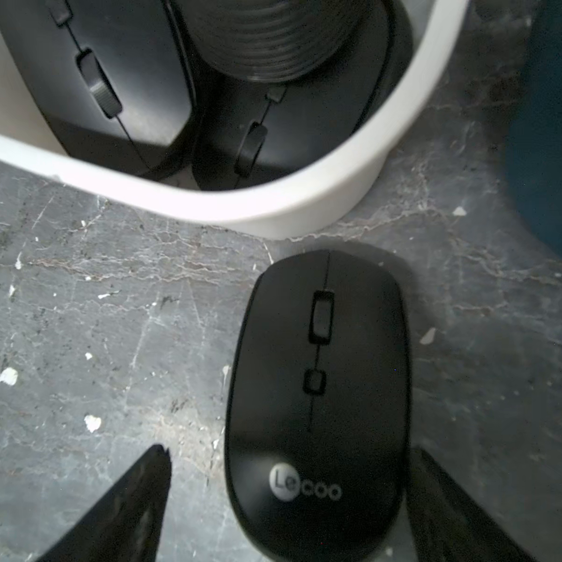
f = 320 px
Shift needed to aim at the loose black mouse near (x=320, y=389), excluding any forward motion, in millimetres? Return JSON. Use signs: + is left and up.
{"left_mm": -8, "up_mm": 19}
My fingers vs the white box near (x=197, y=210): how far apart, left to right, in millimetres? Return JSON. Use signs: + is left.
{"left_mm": 20}
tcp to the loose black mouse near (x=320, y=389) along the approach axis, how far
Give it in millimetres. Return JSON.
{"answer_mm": 8}
